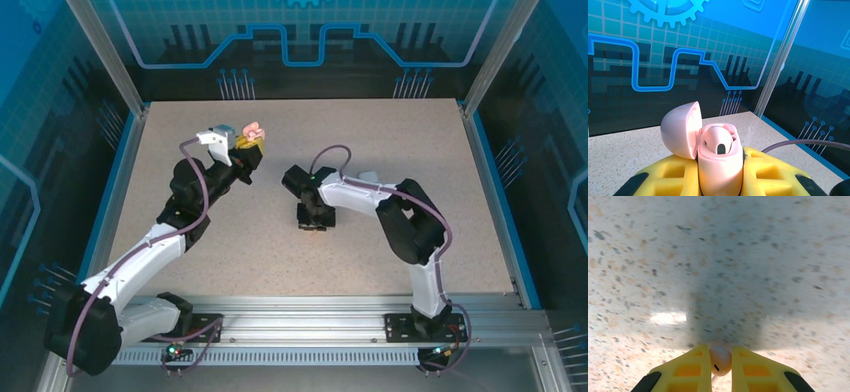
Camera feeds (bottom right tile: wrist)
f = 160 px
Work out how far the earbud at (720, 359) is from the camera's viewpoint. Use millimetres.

That's 86 mm.

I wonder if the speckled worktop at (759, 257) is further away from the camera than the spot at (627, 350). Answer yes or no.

No.

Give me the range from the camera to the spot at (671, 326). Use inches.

I'd say 3.6 in.

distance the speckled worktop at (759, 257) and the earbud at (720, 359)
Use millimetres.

It comes to 57 mm.

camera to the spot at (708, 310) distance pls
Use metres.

Somewhere near 0.088 m.

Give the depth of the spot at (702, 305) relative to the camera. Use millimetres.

Roughly 87 mm.

